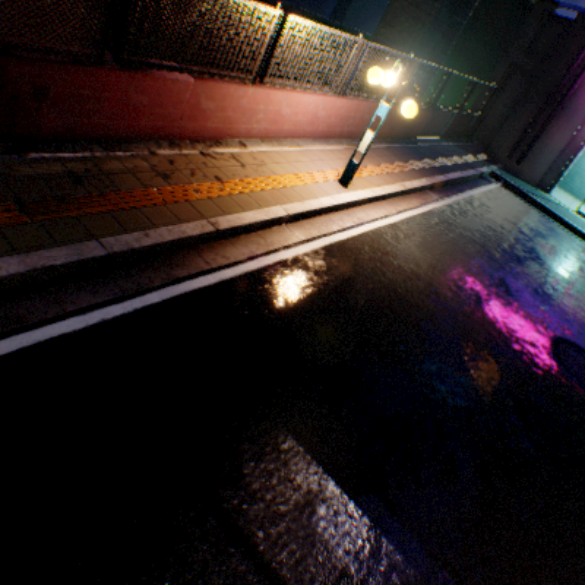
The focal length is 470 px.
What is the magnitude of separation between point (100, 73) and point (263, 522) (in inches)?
197

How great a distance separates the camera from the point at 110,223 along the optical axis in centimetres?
512

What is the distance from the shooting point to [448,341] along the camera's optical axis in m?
6.42

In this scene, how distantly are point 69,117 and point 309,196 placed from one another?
3483 mm

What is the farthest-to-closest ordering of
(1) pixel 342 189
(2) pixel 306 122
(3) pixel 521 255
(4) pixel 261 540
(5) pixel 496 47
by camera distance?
(5) pixel 496 47 > (3) pixel 521 255 > (2) pixel 306 122 > (1) pixel 342 189 > (4) pixel 261 540

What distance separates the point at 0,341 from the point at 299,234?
392 centimetres

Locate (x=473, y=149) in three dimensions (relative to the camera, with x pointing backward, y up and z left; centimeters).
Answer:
(-1640, 541, -682)

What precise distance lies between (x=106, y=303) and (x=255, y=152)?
4299 millimetres

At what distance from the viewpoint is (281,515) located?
150 inches

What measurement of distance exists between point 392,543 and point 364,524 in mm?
261

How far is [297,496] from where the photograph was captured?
395cm

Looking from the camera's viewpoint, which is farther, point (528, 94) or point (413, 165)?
point (528, 94)

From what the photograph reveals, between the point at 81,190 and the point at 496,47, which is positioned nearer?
the point at 81,190

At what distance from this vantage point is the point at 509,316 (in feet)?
25.4

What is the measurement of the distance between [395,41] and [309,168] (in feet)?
25.5

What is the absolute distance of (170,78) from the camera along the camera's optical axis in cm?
615

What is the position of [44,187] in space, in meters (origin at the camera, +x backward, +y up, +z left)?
(-5.12, 1.13, 2.54)

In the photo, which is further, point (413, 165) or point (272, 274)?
point (413, 165)

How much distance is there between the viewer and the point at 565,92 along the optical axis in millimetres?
14039

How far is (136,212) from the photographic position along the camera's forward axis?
17.8ft

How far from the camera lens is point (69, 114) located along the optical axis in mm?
5627

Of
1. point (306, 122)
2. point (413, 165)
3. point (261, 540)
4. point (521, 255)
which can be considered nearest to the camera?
point (261, 540)

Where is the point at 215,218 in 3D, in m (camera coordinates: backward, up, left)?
(-5.97, 0.97, 0.94)
